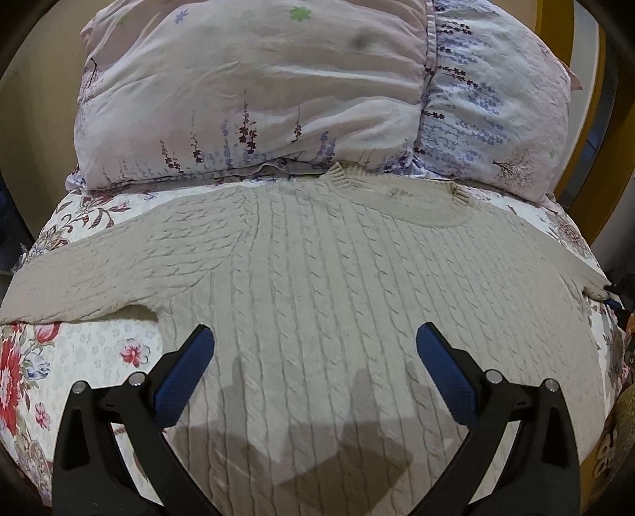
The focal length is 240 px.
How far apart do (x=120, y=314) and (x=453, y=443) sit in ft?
0.886

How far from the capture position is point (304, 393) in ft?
0.434

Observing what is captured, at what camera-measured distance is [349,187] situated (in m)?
0.278

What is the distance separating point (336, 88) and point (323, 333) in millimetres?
252

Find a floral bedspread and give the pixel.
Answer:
(79, 357)

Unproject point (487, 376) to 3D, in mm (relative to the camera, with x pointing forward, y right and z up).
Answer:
(62, 59, -40)

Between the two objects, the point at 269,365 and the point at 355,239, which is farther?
the point at 355,239

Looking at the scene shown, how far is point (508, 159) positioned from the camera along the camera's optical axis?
31.2 centimetres

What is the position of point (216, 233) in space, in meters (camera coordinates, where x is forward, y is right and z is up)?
(0.211, -0.091, 0.024)

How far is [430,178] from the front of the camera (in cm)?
33.8

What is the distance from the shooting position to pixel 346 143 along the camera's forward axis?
0.882 feet

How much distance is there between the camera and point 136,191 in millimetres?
265

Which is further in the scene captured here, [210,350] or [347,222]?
[347,222]

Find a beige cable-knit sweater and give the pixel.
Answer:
[318,278]

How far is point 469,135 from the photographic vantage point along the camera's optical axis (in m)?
0.296

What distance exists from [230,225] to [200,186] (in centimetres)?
10.6

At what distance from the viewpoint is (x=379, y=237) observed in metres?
0.228

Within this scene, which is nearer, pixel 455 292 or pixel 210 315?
pixel 210 315

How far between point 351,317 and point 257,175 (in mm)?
218
